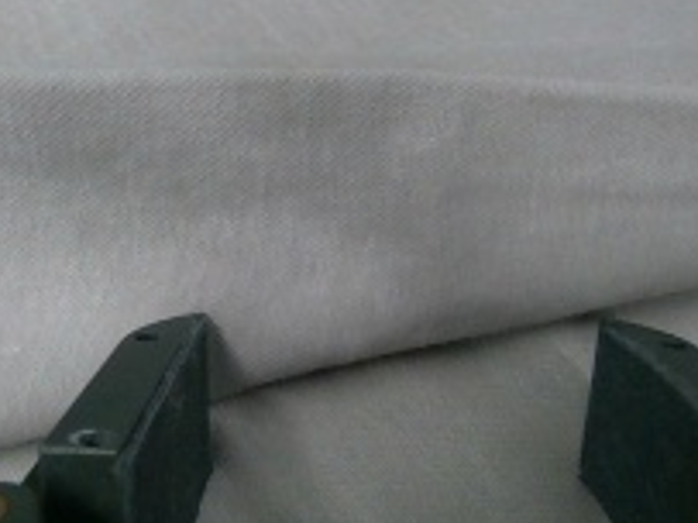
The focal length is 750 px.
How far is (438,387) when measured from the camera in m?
0.13

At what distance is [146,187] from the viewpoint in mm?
103

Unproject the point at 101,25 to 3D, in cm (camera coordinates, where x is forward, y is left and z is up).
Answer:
(13.2, 4.3, 4.1)

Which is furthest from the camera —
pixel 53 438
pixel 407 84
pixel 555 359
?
pixel 555 359

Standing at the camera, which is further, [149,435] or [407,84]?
[407,84]

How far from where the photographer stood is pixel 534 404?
12.5cm

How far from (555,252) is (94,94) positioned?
0.237 feet

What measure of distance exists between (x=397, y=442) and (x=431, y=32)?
79mm

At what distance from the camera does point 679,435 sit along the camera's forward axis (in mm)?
80

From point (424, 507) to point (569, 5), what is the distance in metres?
0.11

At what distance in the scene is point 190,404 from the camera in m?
0.09

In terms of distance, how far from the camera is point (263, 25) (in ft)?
0.46

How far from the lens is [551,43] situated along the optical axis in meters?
0.15

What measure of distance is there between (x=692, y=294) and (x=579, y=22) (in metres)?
0.06

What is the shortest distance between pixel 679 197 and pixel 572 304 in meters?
0.02

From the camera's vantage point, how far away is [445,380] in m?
0.13

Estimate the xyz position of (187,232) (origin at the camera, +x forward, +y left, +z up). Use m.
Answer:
(0.106, 0.023, 0.004)

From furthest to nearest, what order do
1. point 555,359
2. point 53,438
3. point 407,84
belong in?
point 555,359, point 407,84, point 53,438

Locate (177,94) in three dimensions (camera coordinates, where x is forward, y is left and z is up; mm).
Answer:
(98, 22, 22)

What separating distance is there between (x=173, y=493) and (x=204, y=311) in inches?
1.28

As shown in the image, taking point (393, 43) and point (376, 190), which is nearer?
point (376, 190)

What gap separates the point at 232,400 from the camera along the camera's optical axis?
11.9 centimetres

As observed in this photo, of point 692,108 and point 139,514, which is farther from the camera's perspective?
point 692,108
